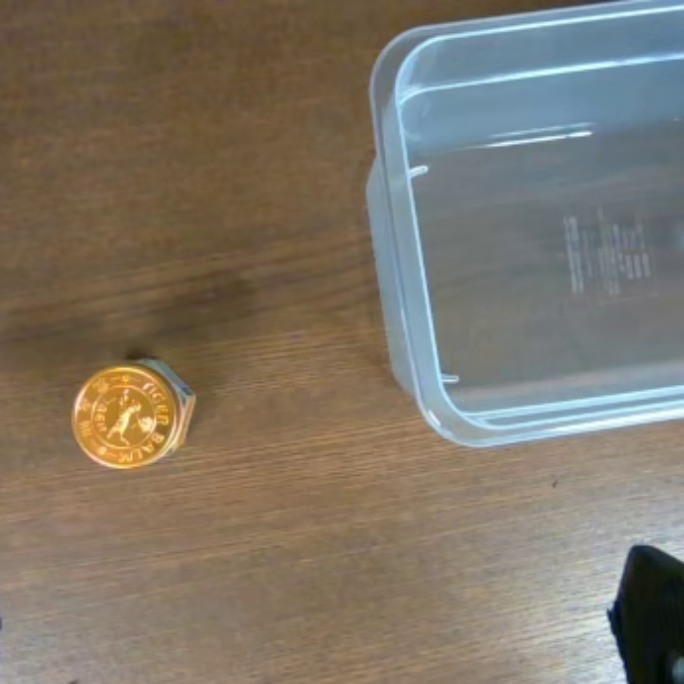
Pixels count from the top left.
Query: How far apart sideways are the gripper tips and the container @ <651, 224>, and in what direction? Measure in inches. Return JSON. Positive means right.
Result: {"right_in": 6.4}
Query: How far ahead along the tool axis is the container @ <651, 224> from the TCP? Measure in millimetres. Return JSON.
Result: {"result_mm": 231}
